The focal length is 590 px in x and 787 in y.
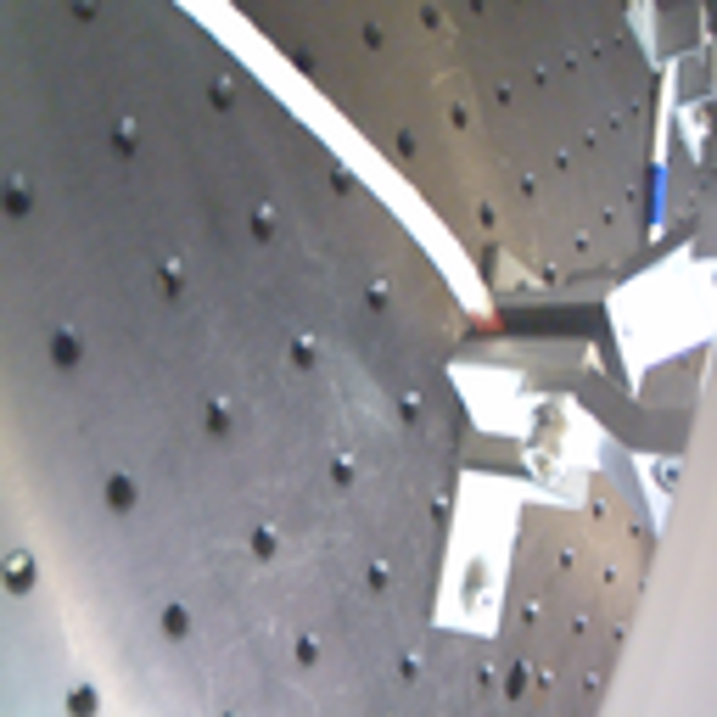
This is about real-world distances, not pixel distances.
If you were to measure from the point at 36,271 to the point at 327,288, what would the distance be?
6.9 centimetres

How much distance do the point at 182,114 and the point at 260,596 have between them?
0.084 m

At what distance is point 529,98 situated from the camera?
0.198 m

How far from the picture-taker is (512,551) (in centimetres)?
18.5

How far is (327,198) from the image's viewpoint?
145 mm

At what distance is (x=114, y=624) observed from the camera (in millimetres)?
111

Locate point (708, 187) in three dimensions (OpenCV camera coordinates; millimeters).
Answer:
(211, -76, 304)

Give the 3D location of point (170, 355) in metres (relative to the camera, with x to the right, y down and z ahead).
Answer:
(-0.039, 0.000, 0.121)

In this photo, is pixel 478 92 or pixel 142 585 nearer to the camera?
pixel 142 585

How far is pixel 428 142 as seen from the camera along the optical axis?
0.548 ft

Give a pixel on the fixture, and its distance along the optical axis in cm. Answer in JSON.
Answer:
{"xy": [501, 534], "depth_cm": 17.7}

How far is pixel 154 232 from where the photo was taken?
0.119m

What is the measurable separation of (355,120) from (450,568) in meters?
0.098

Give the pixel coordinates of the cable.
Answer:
(350, 154)

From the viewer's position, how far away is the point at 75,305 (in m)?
0.109

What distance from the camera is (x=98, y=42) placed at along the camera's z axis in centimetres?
11.2

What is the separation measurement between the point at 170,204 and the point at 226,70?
29 mm

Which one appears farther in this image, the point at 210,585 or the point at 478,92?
the point at 478,92
